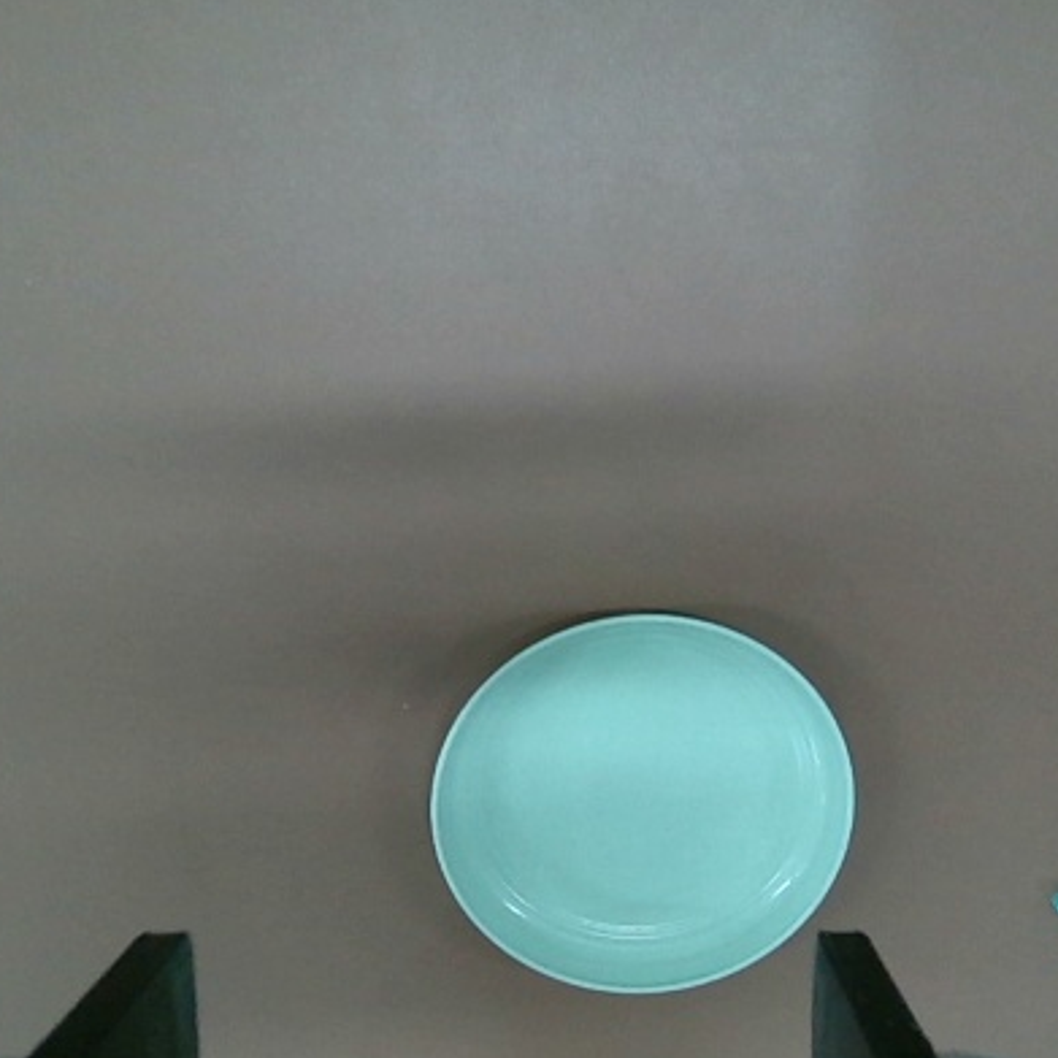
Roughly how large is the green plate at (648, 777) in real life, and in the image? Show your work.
Physical size: about 19.6 cm
Opposite edges: (434, 803), (853, 803)
Apparent size = 853 - 434 = 419 px
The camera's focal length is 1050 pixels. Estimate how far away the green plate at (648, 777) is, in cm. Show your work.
Depth = focal length * physical size / apparent size = 1050 * 19.6 / 419 = 49.1 cm
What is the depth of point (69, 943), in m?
0.532
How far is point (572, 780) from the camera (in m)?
0.507
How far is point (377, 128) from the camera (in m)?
0.429
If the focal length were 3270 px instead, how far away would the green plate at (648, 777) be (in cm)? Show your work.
Depth = focal length * physical size / apparent size = 3270 * 19.6 / 419 = 153.0 cm
